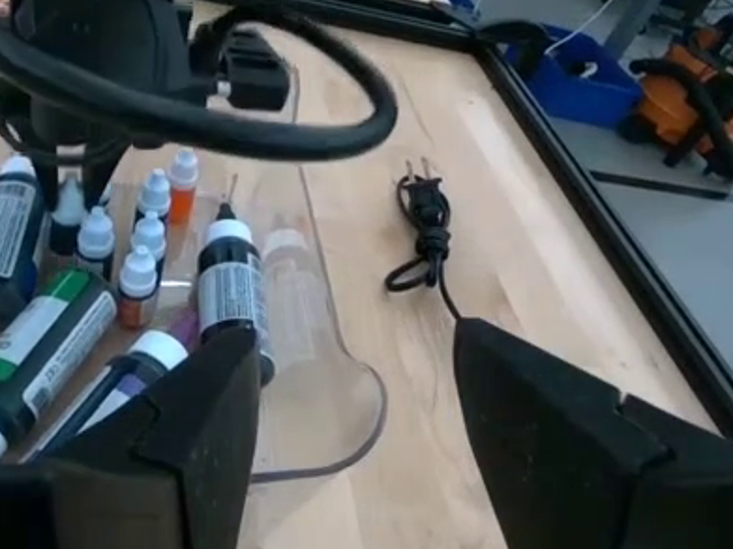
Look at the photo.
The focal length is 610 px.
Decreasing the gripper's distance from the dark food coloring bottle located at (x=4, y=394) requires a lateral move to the left.
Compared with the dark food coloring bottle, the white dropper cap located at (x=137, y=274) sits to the right in the photo.
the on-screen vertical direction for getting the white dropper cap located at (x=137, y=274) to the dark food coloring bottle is down
